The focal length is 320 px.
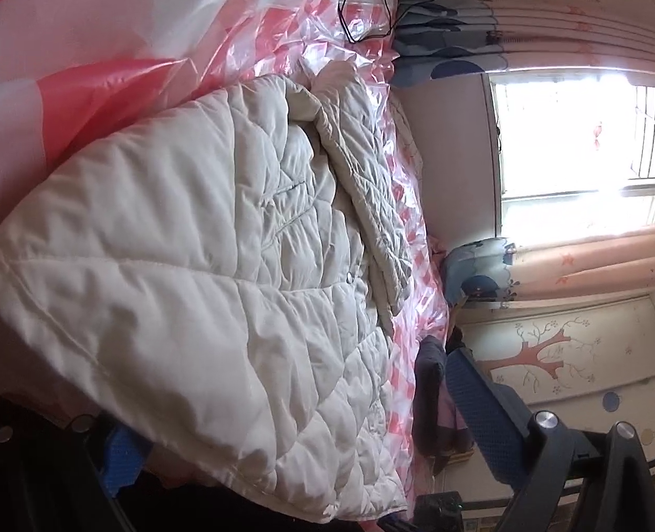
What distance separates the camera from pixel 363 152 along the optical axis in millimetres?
454

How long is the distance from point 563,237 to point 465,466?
4.481ft

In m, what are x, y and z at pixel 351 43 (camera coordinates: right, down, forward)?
(0.069, -0.571, 0.691)

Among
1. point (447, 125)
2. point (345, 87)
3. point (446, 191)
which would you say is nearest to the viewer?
point (345, 87)

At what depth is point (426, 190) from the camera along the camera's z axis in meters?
1.455

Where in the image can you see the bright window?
(587, 134)

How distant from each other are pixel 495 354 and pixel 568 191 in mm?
1129

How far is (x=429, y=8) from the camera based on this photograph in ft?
2.649

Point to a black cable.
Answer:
[344, 15]

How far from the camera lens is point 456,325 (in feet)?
6.912

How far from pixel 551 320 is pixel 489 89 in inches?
63.53

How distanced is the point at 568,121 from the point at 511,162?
42.4cm

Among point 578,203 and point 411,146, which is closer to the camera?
point 411,146

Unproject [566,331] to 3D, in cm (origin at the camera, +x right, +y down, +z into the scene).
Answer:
(163.5, 44.8, 173.9)

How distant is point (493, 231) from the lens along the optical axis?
1.563m

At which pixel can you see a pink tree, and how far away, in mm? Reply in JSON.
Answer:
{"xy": [550, 349], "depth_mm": 1722}

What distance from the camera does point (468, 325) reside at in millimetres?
2097

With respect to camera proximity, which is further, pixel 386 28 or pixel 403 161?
pixel 403 161

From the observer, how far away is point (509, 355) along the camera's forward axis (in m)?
1.836

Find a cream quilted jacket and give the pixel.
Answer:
(188, 239)

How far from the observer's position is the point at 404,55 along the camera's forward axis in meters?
0.969
